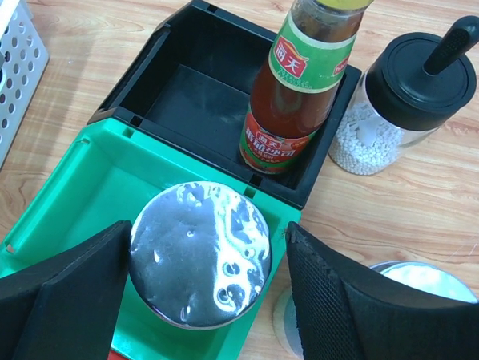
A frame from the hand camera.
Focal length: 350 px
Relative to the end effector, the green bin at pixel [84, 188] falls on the left.
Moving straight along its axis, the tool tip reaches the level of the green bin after nine centimetres.
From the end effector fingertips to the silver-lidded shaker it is two centimetres.
